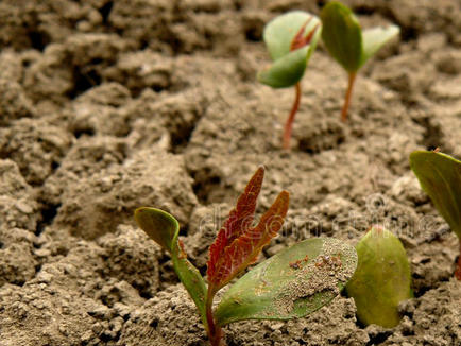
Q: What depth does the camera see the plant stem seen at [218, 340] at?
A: 13.8 centimetres
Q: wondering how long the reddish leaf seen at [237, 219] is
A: 1.7 centimetres
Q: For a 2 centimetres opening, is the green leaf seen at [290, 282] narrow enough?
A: yep
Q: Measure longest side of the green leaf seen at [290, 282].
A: 2.2 centimetres
